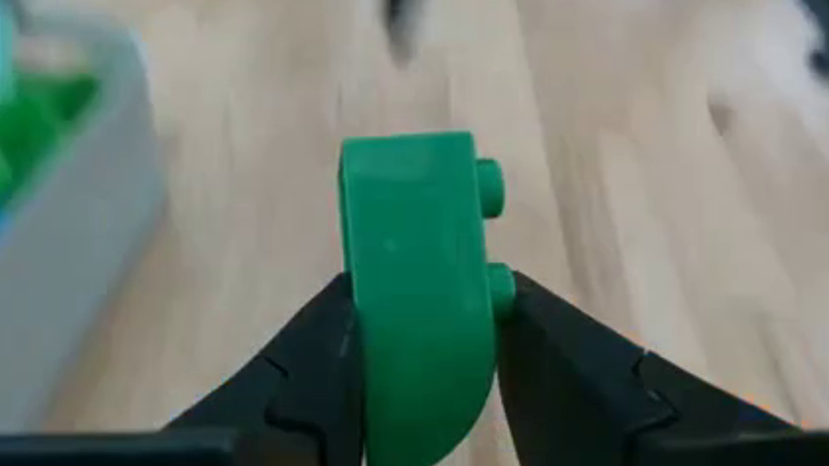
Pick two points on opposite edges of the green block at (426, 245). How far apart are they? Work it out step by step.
Real size: about 4.7 cm
Edge pixels: (415, 133), (447, 454)
Apparent size = sqrt((447 - 415)^2 + (454 - 133)^2) = 323 px
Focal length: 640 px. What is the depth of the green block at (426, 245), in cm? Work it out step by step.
Distance from the camera = focal length * real size / apparent size = 640 * 4.7 / 323 = 9.3 cm
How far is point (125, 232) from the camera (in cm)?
27.2
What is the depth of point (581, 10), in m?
0.415
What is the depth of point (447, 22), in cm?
40.5
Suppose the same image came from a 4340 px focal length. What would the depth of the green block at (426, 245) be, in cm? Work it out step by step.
Distance from the camera = focal length * real size / apparent size = 4340 * 4.7 / 323 = 63.2 cm
